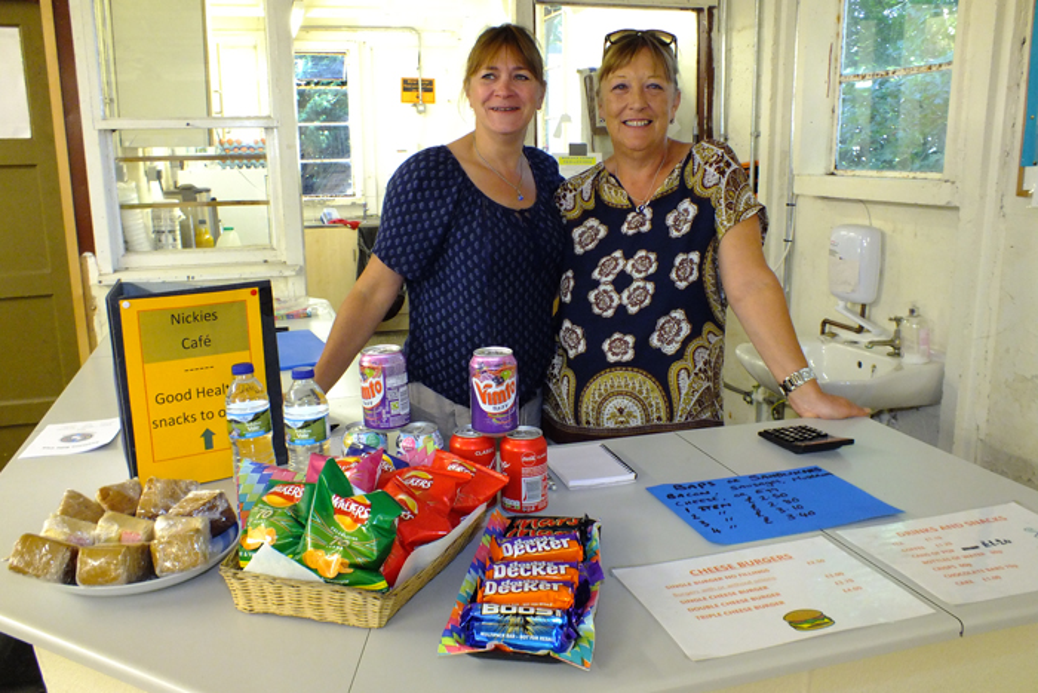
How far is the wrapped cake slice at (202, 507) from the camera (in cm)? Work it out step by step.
Edges: (167, 513), (235, 513)
True size ≈ 9.7 cm
Apparent size = 235 - 167 = 68 px
Focal length ≈ 800 px
Distance from the camera = focal length × true size / apparent size = 800 × 9.7 / 68 = 114.1 cm
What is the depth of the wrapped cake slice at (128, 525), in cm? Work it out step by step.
Edges: (95, 527), (153, 530)
True size ≈ 7.9 cm
Apparent size = √((153 - 95)² + (530 - 527)²) = 58 px
Distance from the camera = focal length × true size / apparent size = 800 × 7.9 / 58 = 109.0 cm
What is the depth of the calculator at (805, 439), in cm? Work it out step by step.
Edges: (764, 438), (853, 438)
True size ≈ 17.1 cm
Apparent size = 853 - 764 = 89 px
Distance from the camera = focal length × true size / apparent size = 800 × 17.1 / 89 = 153.7 cm
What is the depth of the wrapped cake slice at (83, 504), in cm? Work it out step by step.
Edges: (61, 500), (103, 514)
True size ≈ 6.4 cm
Apparent size = √((103 - 61)² + (514 - 500)²) = 44 px
Distance from the camera = focal length × true size / apparent size = 800 × 6.4 / 44 = 116.4 cm
